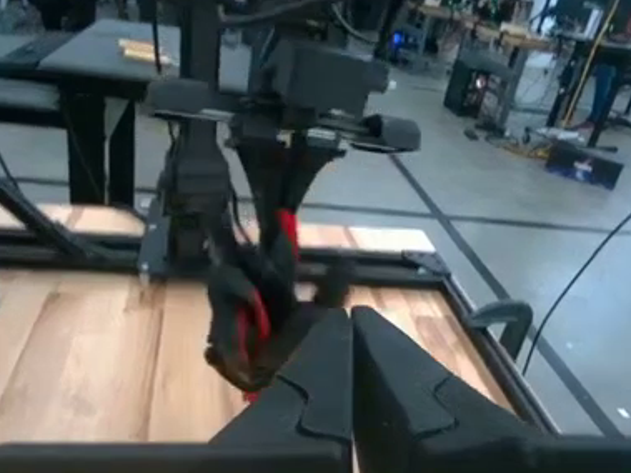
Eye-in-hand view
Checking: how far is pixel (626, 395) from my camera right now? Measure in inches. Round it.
80

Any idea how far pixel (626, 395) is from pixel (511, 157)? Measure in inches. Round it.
109

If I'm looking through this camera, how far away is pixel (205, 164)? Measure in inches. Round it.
25

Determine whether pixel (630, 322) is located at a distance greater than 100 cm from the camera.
yep

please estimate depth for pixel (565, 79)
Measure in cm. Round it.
463

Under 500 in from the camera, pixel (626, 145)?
yep

